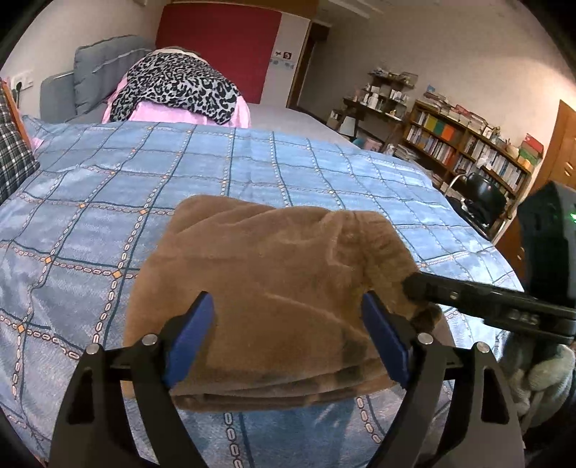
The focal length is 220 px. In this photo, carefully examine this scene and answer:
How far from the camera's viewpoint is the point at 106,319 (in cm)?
16.5

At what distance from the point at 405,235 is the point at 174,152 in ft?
1.998

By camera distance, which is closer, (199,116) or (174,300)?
(174,300)

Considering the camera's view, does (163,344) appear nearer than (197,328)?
Yes

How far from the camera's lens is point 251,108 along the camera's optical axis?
2134 millimetres

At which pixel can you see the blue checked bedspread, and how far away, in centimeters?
(215, 172), 46.3 centimeters

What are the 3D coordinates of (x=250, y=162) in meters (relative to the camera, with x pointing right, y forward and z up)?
(-0.090, 0.549, 0.193)

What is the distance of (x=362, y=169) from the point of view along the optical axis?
2.345 ft

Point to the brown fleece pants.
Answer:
(273, 281)

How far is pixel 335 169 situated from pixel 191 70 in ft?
3.048

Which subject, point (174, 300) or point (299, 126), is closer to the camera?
point (174, 300)

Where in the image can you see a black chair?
[482, 201]

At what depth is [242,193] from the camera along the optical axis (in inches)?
16.69

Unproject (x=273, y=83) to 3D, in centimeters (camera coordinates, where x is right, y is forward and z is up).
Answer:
(-19.7, 310.7, 258.6)

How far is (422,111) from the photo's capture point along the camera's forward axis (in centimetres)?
203.4

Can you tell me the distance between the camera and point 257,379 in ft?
0.378

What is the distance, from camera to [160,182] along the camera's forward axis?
377 mm

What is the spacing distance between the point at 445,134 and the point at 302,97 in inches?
163.71

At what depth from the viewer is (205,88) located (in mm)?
818

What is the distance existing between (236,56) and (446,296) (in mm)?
3630
